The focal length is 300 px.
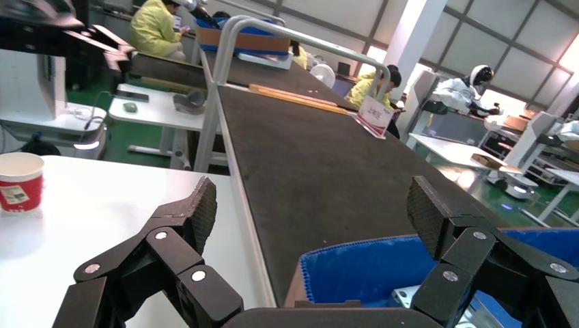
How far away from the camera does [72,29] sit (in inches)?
10.85

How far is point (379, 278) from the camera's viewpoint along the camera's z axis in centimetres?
32.2

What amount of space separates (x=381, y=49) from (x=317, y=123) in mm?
4839

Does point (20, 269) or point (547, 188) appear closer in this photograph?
point (20, 269)

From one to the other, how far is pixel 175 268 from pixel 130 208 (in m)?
0.743

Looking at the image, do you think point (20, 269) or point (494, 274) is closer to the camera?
point (494, 274)

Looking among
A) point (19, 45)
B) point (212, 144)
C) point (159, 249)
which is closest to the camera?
point (159, 249)

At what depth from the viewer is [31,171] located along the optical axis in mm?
588

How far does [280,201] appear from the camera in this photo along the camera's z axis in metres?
0.534

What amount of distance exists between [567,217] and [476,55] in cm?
305.3

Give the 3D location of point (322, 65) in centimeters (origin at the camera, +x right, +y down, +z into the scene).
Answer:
(49.3, -161.0, 475.2)

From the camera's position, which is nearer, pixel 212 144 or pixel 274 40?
pixel 212 144

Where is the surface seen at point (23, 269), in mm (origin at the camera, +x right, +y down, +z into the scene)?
(-472, 181, 520)

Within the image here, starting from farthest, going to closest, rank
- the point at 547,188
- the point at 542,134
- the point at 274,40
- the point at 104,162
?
the point at 547,188
the point at 542,134
the point at 274,40
the point at 104,162

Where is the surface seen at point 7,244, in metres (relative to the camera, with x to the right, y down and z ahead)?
(-0.527, 0.145, 0.548)

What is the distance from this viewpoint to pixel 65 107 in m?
2.059

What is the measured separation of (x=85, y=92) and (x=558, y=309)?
12.696 feet

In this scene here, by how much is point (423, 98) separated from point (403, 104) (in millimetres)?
715

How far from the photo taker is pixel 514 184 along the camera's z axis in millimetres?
4008

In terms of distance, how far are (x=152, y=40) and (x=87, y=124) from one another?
5.506 feet

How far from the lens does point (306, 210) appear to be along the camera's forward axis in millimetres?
530

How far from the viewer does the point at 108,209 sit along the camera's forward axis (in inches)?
27.76

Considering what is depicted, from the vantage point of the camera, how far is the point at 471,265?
0.276 feet
